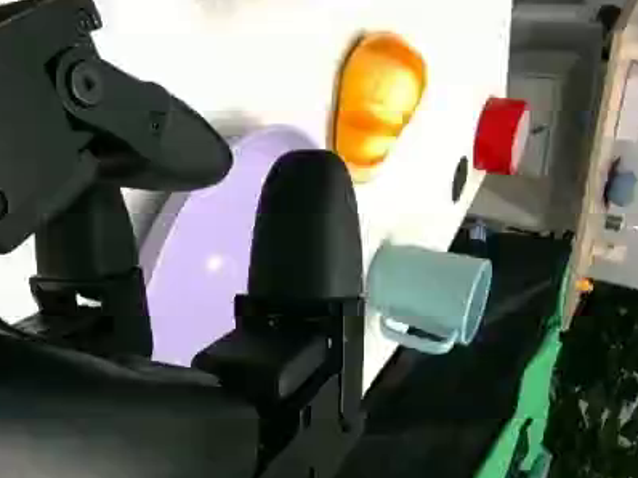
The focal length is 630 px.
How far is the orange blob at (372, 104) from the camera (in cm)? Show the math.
True size ≈ 6.1 cm
Endpoints: (335, 79), (407, 127)
Size in pixels = √((407 − 335)² + (127 − 79)²) = 87 px
Depth = focal length × true size / size in pixels = 630 × 6.1 / 87 = 44.2 cm
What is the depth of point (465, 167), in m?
0.783
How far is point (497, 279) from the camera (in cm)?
116.1
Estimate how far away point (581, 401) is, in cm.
366.6
